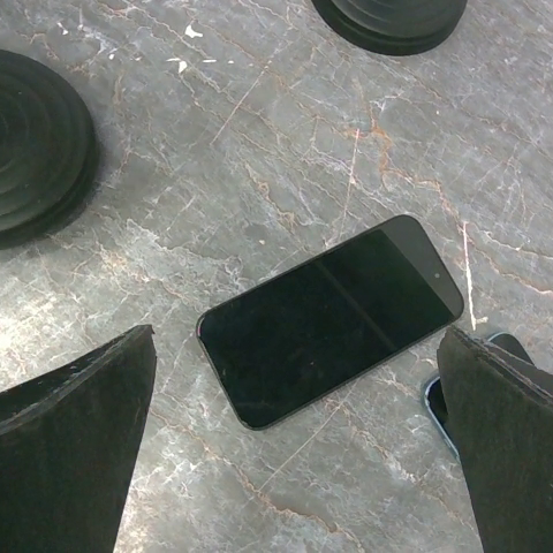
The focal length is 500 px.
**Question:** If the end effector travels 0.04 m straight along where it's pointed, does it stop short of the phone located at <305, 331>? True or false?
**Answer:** true

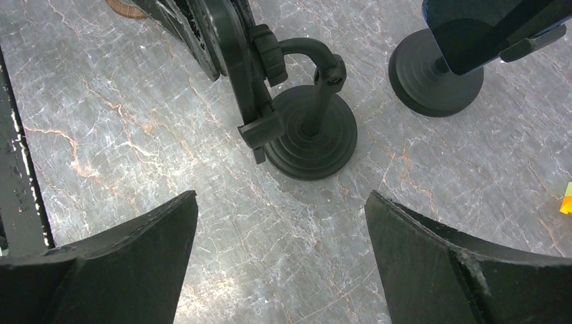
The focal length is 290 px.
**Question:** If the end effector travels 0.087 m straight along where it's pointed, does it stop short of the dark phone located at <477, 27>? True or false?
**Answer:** true

